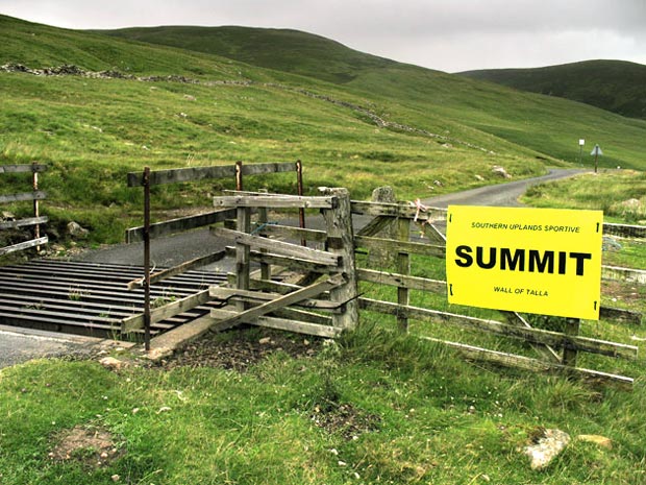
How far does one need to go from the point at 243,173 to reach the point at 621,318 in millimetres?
5763

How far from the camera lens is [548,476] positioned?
4.52 metres

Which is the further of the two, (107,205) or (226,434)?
(107,205)

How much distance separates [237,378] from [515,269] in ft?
10.5

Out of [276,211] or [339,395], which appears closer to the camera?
[339,395]

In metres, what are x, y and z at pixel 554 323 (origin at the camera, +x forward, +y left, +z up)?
(7.54, -3.08, -1.08)

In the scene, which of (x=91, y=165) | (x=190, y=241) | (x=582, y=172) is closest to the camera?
(x=190, y=241)

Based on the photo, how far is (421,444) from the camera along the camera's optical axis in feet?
15.9

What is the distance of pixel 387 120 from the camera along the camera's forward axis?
72062 millimetres

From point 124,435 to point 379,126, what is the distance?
2538 inches

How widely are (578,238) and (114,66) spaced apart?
229 ft

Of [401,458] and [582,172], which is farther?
[582,172]

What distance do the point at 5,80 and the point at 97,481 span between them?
48.9 metres

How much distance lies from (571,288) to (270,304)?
3568 millimetres

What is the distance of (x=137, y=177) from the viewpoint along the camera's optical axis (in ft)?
21.7

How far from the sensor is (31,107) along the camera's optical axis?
3219 centimetres

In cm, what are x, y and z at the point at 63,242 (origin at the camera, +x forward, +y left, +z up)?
(1419, 649, 0)

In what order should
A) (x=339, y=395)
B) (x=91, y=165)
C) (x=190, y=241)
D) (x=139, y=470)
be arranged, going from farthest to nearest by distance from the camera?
(x=91, y=165) → (x=190, y=241) → (x=339, y=395) → (x=139, y=470)

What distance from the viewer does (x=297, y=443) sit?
15.7 ft

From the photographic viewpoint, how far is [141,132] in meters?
32.5

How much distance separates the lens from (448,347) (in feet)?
21.8

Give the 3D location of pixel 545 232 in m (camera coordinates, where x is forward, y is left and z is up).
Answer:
(5.94, -2.33, 0.11)

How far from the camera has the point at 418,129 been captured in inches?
2771
